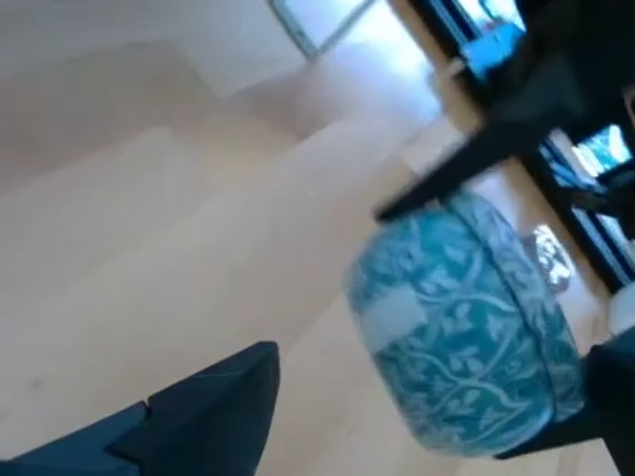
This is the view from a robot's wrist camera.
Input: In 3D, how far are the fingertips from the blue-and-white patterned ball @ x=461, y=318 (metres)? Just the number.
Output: 0.017
